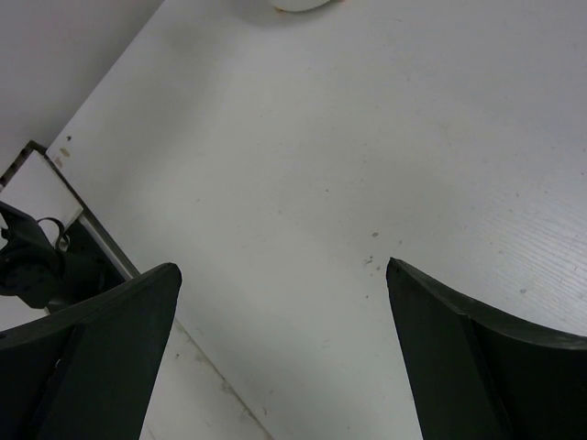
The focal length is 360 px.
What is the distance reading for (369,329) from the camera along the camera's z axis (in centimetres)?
32.4

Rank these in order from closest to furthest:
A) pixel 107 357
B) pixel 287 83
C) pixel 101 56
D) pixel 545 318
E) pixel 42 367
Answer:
pixel 42 367, pixel 107 357, pixel 545 318, pixel 287 83, pixel 101 56

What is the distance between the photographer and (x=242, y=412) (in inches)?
13.53

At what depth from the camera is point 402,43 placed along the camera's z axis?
15.67 inches

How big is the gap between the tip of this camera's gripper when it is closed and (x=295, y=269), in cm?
22.0

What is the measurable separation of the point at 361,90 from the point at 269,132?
11.6 centimetres

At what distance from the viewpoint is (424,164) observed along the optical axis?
0.35 meters

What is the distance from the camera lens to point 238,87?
0.47 meters

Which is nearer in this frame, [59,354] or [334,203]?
[59,354]

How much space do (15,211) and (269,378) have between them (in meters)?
0.32

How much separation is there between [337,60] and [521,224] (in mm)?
268

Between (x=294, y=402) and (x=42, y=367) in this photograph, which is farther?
(x=294, y=402)

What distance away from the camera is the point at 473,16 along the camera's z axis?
0.38 m

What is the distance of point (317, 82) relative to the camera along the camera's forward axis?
1.397 ft

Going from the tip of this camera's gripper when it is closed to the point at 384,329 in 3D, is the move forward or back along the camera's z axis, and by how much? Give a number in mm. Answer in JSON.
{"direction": "forward", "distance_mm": 170}

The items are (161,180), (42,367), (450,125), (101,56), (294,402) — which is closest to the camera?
(42,367)

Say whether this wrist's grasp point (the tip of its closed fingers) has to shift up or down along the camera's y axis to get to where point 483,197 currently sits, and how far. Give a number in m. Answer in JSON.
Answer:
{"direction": "up", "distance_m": 0.041}

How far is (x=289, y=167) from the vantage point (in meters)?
0.41

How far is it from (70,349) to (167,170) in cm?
42.7

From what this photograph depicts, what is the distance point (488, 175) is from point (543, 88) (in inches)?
3.81

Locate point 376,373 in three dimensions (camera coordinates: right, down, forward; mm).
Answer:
(70, 130, 311)

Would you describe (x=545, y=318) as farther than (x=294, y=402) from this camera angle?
No

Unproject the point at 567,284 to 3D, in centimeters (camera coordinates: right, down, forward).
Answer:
(21.2, 4.8, 27.9)

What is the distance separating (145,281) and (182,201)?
0.35 metres

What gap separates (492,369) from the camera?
7.0 cm

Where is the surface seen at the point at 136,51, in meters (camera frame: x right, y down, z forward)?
(-0.258, -0.277, 0.581)

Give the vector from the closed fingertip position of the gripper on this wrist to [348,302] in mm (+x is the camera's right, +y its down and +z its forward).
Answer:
(55, 56, 189)
